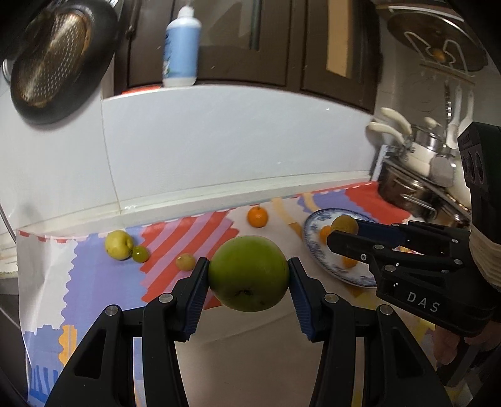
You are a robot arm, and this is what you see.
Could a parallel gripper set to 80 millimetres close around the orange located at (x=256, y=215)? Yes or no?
yes
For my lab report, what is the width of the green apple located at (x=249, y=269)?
It measures about 44 millimetres.
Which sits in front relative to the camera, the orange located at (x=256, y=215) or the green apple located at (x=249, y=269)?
The green apple is nearer.
